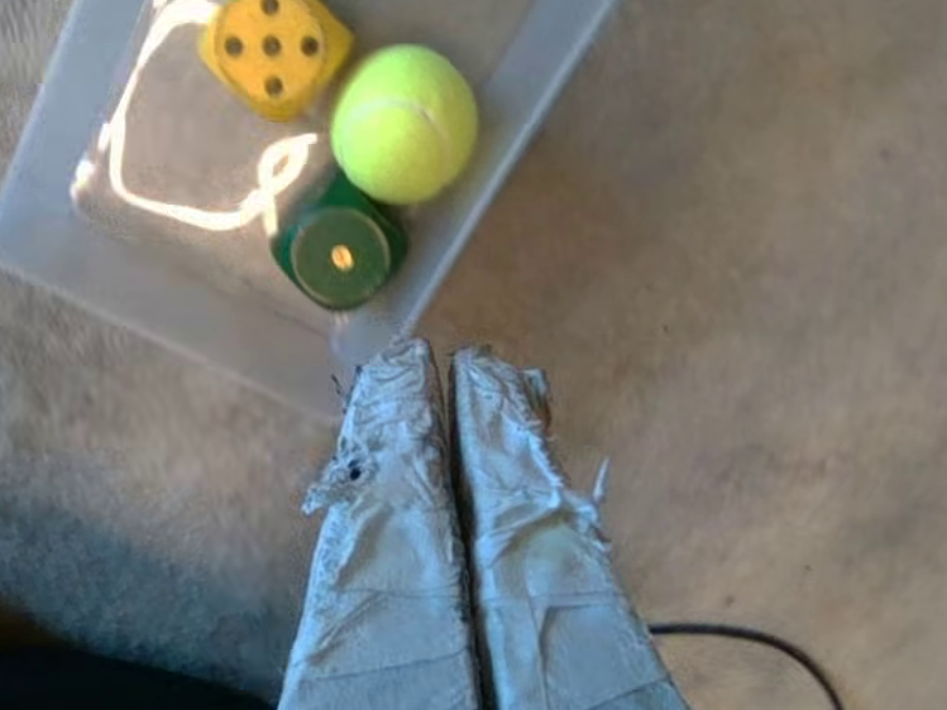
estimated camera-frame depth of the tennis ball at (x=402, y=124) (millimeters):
339
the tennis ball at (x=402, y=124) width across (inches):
2.5
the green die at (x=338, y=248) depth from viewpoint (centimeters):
36.8
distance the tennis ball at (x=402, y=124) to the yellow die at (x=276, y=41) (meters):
0.061
